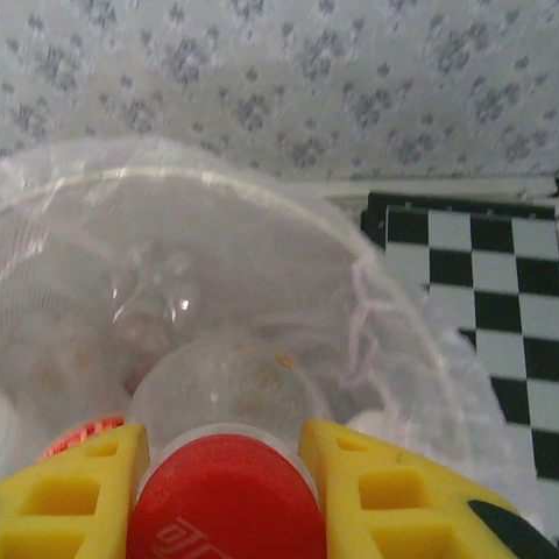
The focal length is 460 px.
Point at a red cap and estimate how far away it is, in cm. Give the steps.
Location: (225, 497)
Edge pixels: (140, 496), (313, 496)
Span in pixels = 313 - 140 = 173 px
Real span ≈ 2.7 cm
Depth = focal length × real span / span in pixels = 460 × 2.7 / 173 = 7.2 cm
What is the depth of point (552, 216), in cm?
44.4
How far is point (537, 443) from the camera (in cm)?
36.9
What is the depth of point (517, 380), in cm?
38.8
